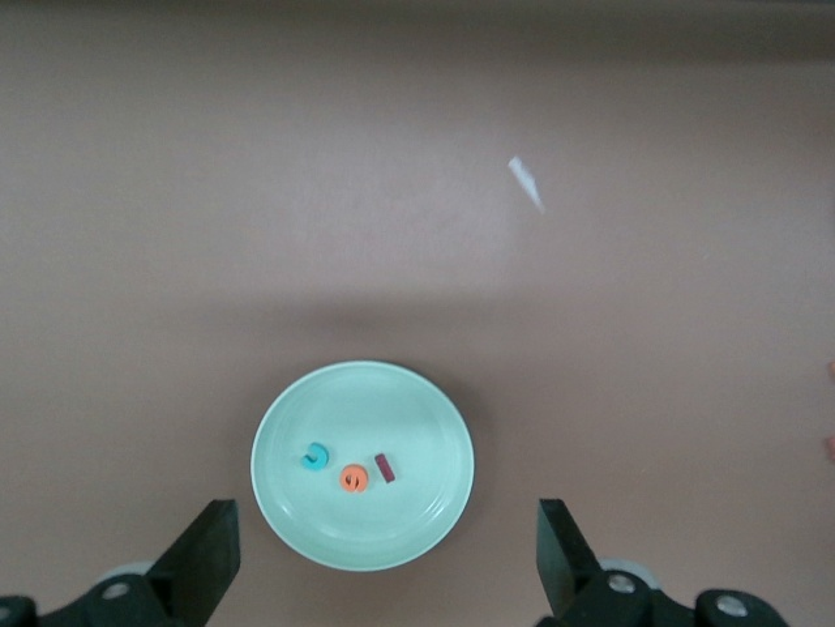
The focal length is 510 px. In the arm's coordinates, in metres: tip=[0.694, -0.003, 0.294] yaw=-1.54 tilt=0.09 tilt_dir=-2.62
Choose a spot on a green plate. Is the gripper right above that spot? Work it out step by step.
Green plate: at (362, 464)
Going straight down, the gripper lands at: (396, 334)
Error right in the picture ≈ -0.036 m
Error up in the picture ≈ -0.120 m
Picture right, in the arm's axes = (cos(yaw), sin(yaw)) = (cos(-1.54), sin(-1.54)) = (0.031, -1.000)
Picture up, in the arm's axes = (-sin(yaw), cos(yaw)) = (1.000, 0.031)
Move = error right × picture right + error up × picture up = -0.036 × (0.031, -1.000) + (-0.120) × (1.000, 0.031) = (-0.121, 0.032) m
Target = tip + move = (0.694, -0.003) + (-0.121, 0.032) = (0.573, 0.029) m
Length of the move = √((-0.121)² + 0.032²) = 0.125 m
Lined up (within 0.02 m)? 0.125 ≥ 0.02, so no
